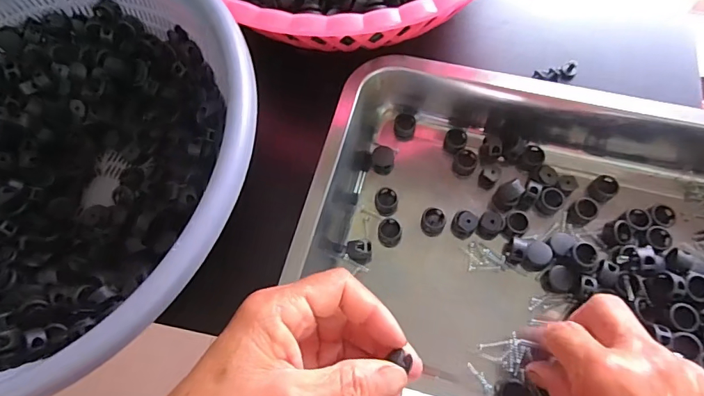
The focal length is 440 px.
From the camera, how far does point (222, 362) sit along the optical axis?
0.190 metres

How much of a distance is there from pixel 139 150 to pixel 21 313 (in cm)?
13.2

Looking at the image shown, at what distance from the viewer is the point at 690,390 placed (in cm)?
19.6

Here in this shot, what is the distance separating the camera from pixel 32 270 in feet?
0.956

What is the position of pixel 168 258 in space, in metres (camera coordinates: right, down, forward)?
(-0.085, 0.028, 0.210)

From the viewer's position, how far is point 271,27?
0.893ft

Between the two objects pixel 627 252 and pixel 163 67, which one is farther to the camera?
pixel 163 67

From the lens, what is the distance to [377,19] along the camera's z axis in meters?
0.264

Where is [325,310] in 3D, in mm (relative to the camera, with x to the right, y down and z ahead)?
(-13, 53, 213)

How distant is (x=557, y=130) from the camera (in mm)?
354

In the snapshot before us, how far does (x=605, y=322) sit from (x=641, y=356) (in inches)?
1.20

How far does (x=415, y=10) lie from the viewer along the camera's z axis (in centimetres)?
26.5

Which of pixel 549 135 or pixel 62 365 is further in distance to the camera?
pixel 549 135

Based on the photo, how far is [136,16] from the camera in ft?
1.062

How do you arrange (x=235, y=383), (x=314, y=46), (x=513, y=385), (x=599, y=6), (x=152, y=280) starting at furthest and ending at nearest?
(x=599, y=6)
(x=314, y=46)
(x=513, y=385)
(x=152, y=280)
(x=235, y=383)

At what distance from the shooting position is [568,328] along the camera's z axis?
23.9 centimetres

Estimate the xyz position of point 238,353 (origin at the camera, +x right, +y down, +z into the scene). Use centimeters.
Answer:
(-4.7, 6.5, 19.1)

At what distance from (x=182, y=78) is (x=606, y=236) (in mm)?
318

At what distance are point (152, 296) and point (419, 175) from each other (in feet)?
0.680

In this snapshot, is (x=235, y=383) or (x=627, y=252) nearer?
(x=235, y=383)

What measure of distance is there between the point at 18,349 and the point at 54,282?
4.6 cm

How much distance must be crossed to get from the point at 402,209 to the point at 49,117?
0.274 metres

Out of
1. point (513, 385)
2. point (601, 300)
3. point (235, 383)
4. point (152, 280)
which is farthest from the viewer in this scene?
point (513, 385)
